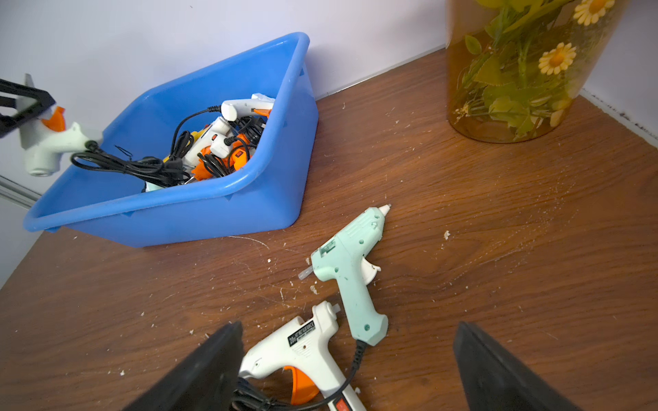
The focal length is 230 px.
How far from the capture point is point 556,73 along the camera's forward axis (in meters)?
0.231

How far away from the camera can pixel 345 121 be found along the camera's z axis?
431mm

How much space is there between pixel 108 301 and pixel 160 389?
48.5 centimetres

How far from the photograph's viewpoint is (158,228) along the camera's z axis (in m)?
0.320

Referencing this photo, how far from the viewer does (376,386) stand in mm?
202

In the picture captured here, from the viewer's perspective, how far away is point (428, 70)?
1.448ft

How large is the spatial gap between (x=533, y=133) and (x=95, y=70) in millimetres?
726

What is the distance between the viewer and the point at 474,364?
8.1 cm

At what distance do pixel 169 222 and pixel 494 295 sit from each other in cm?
38.1

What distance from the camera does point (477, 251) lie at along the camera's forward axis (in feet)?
0.781

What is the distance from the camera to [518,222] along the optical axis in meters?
0.242

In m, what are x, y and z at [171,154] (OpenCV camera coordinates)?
(-0.287, -0.084, 0.393)

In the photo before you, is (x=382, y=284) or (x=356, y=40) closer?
(x=382, y=284)

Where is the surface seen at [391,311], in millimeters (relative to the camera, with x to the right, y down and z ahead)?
(53, 98, 232)

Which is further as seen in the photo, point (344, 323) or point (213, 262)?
point (213, 262)

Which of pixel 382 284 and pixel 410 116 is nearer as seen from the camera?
pixel 382 284

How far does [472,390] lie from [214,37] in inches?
21.52

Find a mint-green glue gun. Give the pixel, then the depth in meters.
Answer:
(350, 262), 0.246 meters
